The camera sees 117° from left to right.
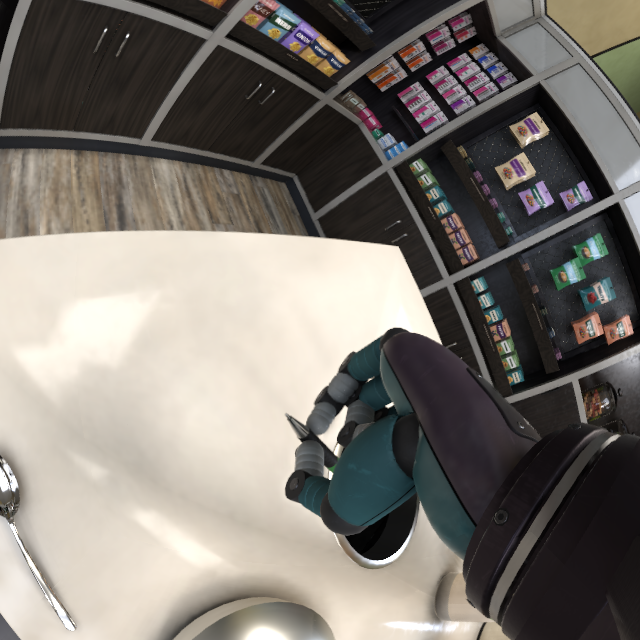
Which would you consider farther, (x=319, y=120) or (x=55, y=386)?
(x=319, y=120)

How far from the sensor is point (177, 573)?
0.564 ft

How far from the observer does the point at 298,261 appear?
449 millimetres

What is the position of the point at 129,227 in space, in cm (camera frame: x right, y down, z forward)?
(-85.2, -41.4, 118.0)

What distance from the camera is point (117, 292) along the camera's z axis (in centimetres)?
23.3

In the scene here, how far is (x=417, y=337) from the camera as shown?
0.126 meters

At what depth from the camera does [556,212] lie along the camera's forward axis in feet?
4.737

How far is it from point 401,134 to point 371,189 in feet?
1.911

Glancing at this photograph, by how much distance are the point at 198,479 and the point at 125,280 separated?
0.608ft

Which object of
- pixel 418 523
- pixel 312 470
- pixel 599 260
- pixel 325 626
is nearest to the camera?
pixel 312 470

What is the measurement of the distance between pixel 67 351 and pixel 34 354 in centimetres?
2.8

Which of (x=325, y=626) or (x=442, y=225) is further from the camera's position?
(x=442, y=225)

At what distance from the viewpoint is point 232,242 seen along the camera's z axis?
363mm

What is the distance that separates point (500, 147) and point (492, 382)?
148.4 cm

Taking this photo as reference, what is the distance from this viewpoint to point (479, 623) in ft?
1.470

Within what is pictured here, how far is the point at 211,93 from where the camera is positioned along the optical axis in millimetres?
1143

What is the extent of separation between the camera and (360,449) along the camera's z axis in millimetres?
97

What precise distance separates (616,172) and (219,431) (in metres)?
2.032

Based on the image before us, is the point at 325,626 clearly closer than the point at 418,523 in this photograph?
Yes

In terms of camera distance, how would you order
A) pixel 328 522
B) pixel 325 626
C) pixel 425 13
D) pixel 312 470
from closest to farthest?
pixel 328 522 → pixel 312 470 → pixel 325 626 → pixel 425 13

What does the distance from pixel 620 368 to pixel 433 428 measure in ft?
7.619

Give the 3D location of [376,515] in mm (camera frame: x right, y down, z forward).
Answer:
(20, 70, 96)

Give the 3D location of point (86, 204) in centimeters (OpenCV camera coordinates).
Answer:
(-101.7, -50.3, 103.4)
